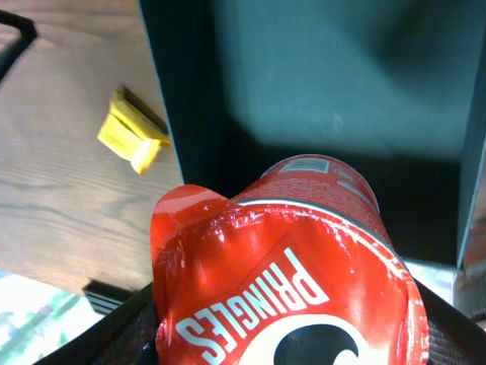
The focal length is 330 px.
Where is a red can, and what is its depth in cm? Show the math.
Pixel: (285, 288)
Endpoints: (153, 260), (400, 260)
Span in pixels = 400 - 153 = 247 px
Physical span ≈ 5.8 cm
Depth = focal length × physical span / span in pixels = 330 × 5.8 / 247 = 7.7 cm
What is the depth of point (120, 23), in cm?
29.9
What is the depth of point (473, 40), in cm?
20.0
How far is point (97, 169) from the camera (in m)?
0.421
